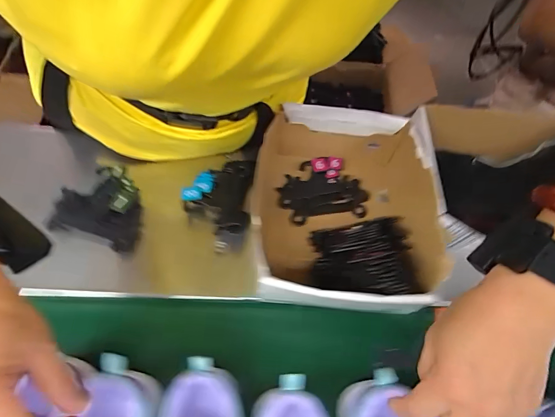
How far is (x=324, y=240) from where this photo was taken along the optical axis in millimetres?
415

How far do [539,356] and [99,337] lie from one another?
44.9 cm

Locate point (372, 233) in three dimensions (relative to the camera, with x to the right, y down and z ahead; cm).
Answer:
(10.5, 2.8, 38.4)

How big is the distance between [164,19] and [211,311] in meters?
0.398

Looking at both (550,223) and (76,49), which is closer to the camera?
(76,49)

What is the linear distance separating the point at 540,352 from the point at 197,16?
29.0cm

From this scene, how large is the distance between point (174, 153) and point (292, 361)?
30.7 cm

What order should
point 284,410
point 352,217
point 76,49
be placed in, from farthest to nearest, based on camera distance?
point 352,217, point 284,410, point 76,49

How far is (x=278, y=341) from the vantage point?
46.5cm

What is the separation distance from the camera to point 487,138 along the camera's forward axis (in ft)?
2.608

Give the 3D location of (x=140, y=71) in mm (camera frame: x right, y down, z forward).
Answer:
(-81, -81, 206)

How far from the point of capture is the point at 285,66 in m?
0.243

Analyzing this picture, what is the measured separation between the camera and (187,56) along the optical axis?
0.203 metres

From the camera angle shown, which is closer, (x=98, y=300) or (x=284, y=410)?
(x=284, y=410)

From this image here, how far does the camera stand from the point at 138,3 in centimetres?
17.7

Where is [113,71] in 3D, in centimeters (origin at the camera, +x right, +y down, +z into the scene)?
(-9.7, -8.0, 20.5)

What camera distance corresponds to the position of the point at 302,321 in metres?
0.467

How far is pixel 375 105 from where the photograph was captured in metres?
1.401

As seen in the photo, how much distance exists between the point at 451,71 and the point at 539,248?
1365 millimetres

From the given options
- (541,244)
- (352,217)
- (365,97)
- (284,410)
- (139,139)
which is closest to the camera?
(541,244)

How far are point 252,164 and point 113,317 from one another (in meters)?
0.271

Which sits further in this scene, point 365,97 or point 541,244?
point 365,97

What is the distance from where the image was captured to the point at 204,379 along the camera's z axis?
12.72 inches
